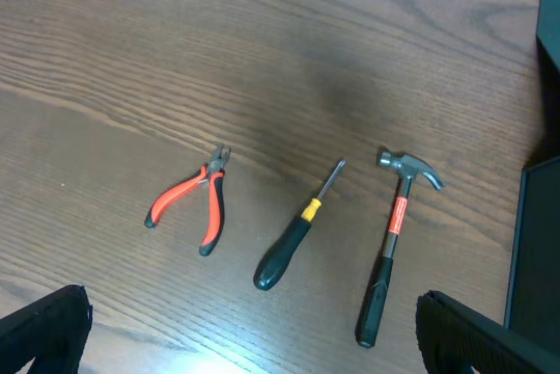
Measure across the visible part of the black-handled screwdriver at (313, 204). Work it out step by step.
True span ≈ 15.3 cm
Opposite edges: (258, 288), (344, 159)
Span in pixels = √((344 − 258)² + (288 − 159)²) = 155 px
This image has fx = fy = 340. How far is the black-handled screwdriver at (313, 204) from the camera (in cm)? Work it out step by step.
Depth = focal length × true span / span in pixels = 340 × 15.3 / 155 = 33.6 cm
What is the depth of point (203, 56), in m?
0.38
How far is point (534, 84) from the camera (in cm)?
35.7
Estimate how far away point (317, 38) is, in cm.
38.1
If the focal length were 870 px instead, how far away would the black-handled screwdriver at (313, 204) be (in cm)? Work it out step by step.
Depth = focal length × true span / span in pixels = 870 × 15.3 / 155 = 85.9 cm
